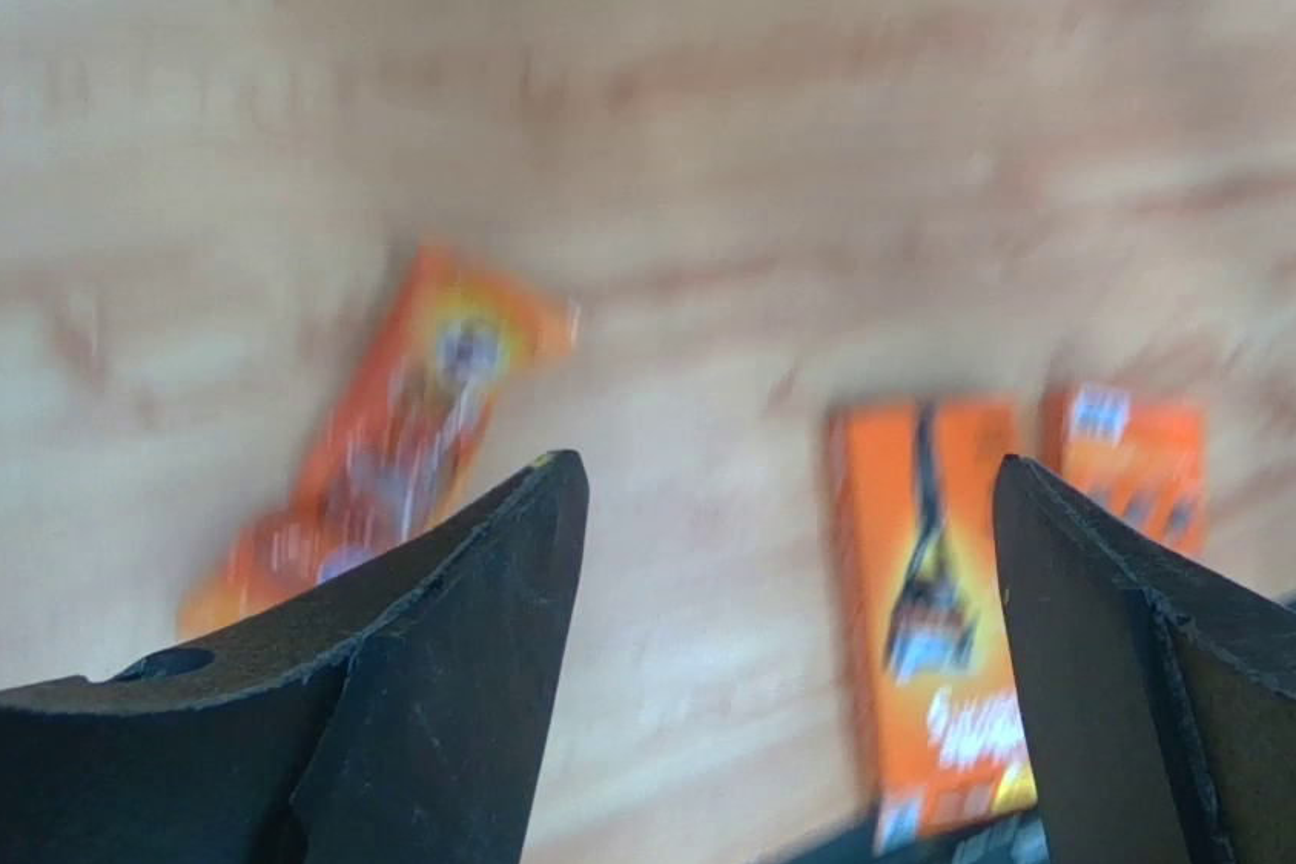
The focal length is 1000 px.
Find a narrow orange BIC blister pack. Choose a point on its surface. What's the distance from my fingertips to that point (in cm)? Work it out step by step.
Where the fingertips would meet: pixel (789, 480), depth ~ 14.9 cm
Narrow orange BIC blister pack: pixel (912, 448), depth ~ 46.7 cm
Forward = object depth - fingertip depth = 46.7 - 14.9 = 31.8 cm
Right of the fingertips ~ 5.6 cm
Down from the fingertips ~ 2.6 cm
Total distance = sqrt(forward**2 + right**2 + down**2) = sqrt(31.8**2 + 5.6**2 + 2.6**2) = 32.4 cm
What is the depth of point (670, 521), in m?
0.437
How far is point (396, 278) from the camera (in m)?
0.399
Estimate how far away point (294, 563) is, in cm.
35.3
